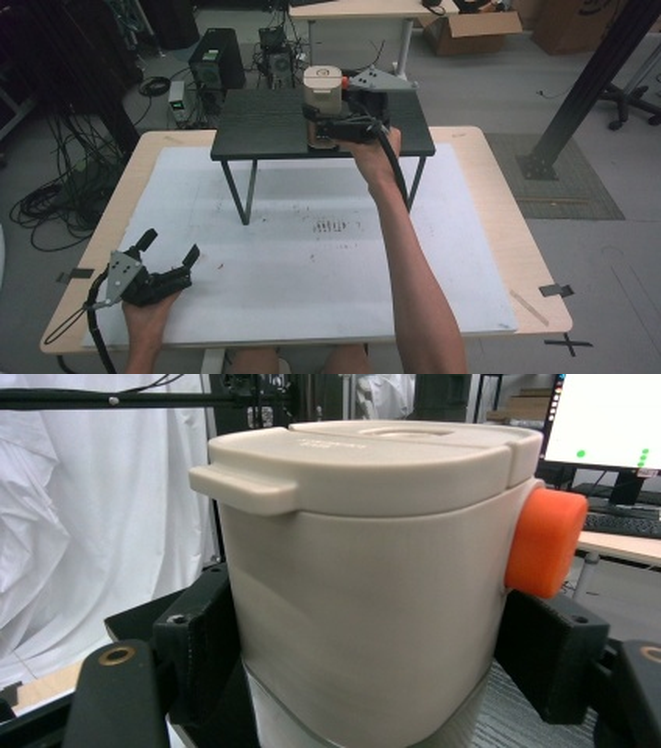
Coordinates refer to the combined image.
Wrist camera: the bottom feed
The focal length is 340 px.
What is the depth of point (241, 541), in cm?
6.7
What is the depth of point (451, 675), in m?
0.069
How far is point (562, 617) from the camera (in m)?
0.073
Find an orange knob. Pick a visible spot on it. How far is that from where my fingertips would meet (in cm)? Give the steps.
Where the fingertips would meet: pixel (356, 579), depth: about 11.2 cm
Orange knob: pixel (544, 541), depth: about 6.3 cm
Forward = object depth - fingertip depth = 6.3 - 11.2 = -4.9 cm
Right of the fingertips: about 3.2 cm
Down from the fingertips: about -1.0 cm
Distance = sqrt(forward^2 + right^2 + down^2) = sqrt((-4.9)^2 + 3.2^2 + (-1.0)^2) = 5.9 cm
